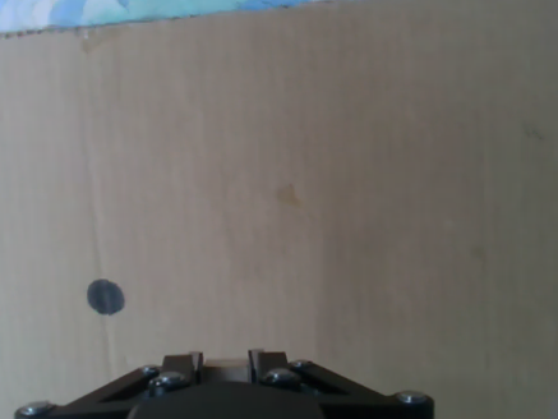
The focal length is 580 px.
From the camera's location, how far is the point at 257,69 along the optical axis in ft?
1.06

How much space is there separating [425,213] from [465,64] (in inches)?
3.33

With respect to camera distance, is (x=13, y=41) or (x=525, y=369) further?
(x=525, y=369)

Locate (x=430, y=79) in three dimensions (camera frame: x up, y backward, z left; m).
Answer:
(0.072, -0.326, -0.084)

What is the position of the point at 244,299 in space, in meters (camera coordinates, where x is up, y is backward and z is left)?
(-0.053, -0.337, 0.020)

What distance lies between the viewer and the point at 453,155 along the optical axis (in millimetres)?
331

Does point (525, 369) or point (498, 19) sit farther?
point (525, 369)

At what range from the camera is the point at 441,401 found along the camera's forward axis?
34.7 cm

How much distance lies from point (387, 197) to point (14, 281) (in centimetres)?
22.3

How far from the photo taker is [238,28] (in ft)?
1.05

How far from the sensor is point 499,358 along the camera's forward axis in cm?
34.4

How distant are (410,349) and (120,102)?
21.9cm

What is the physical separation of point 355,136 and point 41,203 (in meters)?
0.18

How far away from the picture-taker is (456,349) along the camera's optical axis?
0.34 metres

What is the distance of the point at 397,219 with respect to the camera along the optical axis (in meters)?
0.33

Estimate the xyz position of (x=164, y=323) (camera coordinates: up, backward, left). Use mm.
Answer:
(-68, -338, 68)

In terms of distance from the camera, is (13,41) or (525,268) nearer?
(13,41)

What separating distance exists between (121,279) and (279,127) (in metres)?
0.13

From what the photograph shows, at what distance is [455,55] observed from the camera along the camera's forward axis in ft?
1.07

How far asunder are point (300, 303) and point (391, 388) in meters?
0.07

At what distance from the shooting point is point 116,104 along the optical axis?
323 millimetres
